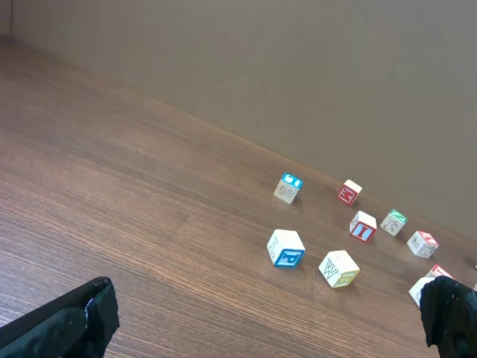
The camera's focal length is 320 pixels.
In the real world, how wide is the cube at (339, 268)?
About 1.5 in
Give me the depth of the cube at (339, 268).
About 14.4 in
